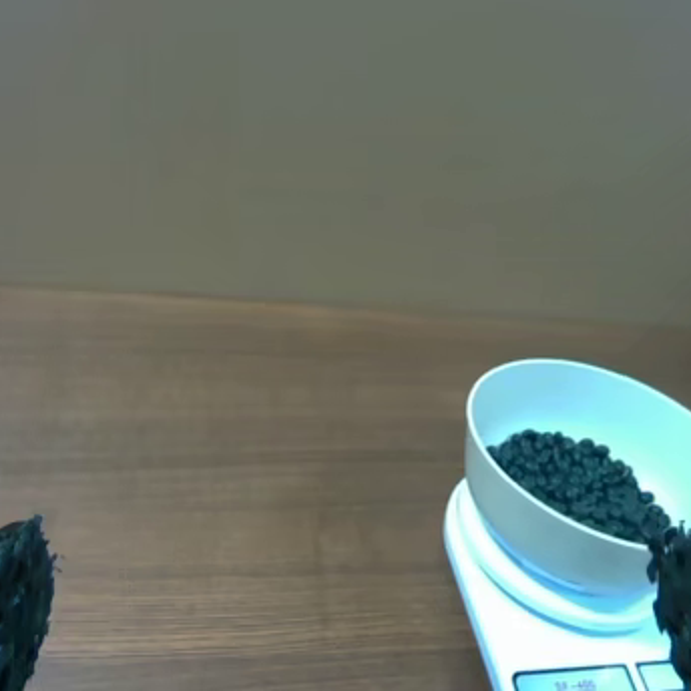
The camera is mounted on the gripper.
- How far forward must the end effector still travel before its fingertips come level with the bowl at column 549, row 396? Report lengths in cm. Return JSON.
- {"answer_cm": 31.7}
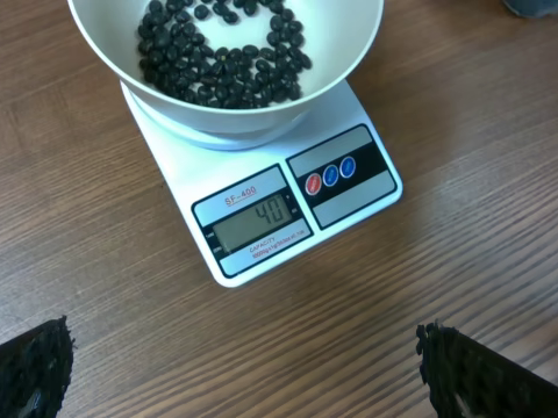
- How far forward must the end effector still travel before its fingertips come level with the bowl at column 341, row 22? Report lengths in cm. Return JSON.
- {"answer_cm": 19.3}
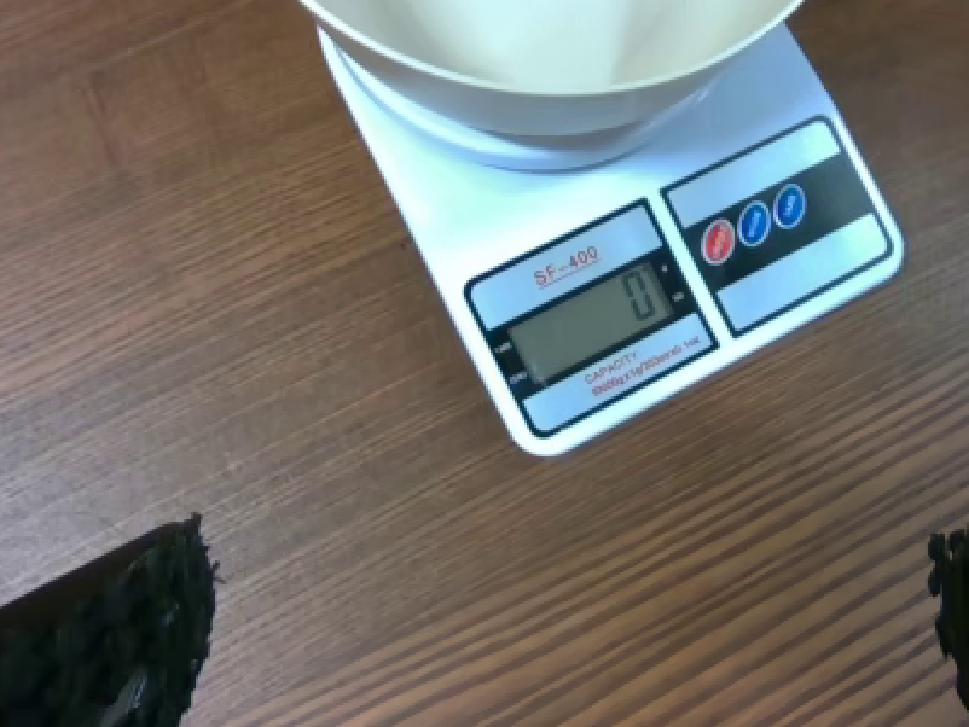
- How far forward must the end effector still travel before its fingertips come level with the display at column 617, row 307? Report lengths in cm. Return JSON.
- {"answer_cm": 15.7}
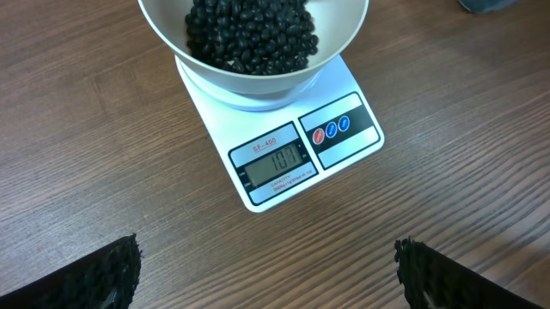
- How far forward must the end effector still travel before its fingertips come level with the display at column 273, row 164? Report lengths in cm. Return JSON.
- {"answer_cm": 15.2}
